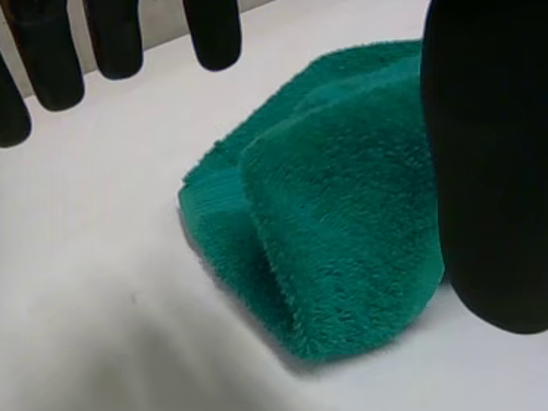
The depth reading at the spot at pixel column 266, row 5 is 32.4 inches.
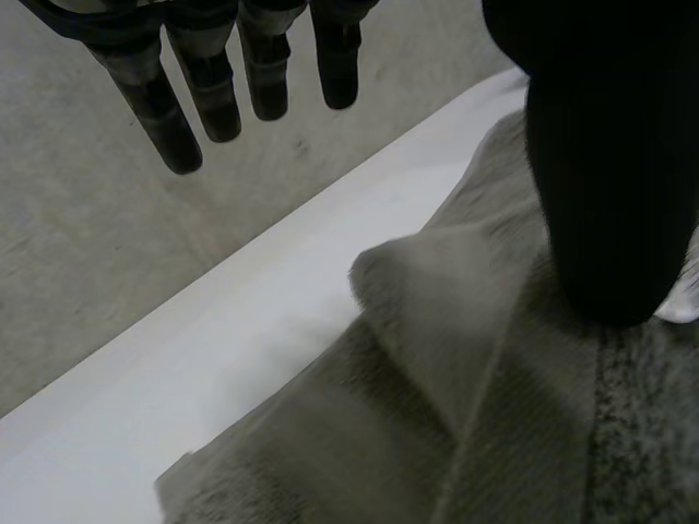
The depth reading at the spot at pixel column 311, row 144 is 25.9 inches.
